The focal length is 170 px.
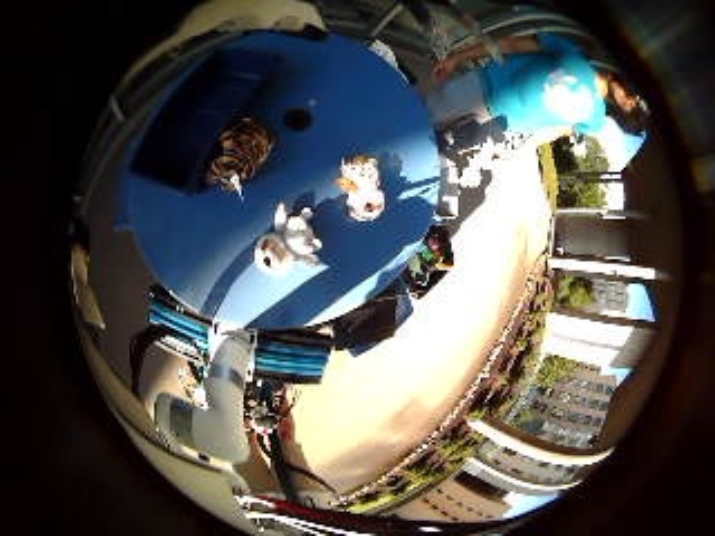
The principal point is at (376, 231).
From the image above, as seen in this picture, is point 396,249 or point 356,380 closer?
point 396,249

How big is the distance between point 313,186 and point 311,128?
16.4cm

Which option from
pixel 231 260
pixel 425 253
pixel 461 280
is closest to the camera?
pixel 231 260

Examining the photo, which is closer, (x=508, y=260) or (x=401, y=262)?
(x=401, y=262)

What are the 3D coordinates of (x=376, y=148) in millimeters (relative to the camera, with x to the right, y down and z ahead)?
(10, -304, 466)

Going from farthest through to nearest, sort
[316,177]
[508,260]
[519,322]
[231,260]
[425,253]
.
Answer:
[519,322] > [508,260] > [425,253] > [316,177] > [231,260]

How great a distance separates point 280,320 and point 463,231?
7.442ft

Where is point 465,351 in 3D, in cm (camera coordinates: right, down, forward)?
(155.1, 172.8, 230.9)

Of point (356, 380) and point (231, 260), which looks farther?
point (356, 380)

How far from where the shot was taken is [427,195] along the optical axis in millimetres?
583

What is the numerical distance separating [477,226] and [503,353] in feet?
12.310

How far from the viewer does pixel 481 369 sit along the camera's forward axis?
2850 millimetres

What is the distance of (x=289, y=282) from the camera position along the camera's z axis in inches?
14.65

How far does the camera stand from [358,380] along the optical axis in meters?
1.338

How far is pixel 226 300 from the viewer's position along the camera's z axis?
29.7 cm

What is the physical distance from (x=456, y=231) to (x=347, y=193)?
1.923 metres

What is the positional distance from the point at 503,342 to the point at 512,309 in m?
0.942

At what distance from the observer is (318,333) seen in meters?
0.470

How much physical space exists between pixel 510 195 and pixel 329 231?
4.521 m

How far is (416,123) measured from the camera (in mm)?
543

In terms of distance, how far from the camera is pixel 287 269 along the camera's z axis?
1.025 ft

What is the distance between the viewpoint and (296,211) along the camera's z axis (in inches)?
14.55

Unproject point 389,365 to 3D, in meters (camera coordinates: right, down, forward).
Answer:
(0.173, 1.200, 1.516)
